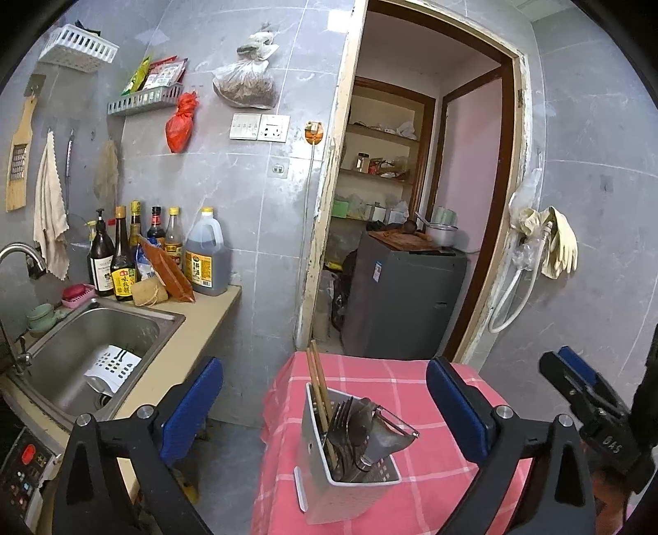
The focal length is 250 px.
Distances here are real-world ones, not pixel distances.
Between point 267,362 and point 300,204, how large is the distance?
1.918 feet

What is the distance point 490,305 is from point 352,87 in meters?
0.938

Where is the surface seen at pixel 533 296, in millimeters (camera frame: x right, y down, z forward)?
(800, 37, 730)

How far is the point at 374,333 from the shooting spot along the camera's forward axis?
1327 millimetres

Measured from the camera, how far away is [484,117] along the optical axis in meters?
1.012

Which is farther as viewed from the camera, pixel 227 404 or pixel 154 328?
pixel 227 404

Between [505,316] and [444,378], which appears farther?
[505,316]

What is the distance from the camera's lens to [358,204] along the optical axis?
197.4cm

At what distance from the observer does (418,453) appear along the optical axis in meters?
0.329

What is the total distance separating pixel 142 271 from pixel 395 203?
1.880m

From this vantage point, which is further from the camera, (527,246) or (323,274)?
(323,274)

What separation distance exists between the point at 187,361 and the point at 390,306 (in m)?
1.030

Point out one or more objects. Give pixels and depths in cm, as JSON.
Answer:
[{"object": "chopsticks", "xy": [317, 379], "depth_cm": 24.4}, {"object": "pink checked table", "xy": [411, 371], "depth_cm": 50.6}, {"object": "white holder", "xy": [344, 489], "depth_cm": 15.1}]

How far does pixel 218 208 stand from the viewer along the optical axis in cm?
69.5

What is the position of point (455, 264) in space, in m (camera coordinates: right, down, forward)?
(0.694, -0.121, 1.219)

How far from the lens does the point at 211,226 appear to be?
2.128 ft

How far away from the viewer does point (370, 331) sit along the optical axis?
1.329 m

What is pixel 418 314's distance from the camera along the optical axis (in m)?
1.299
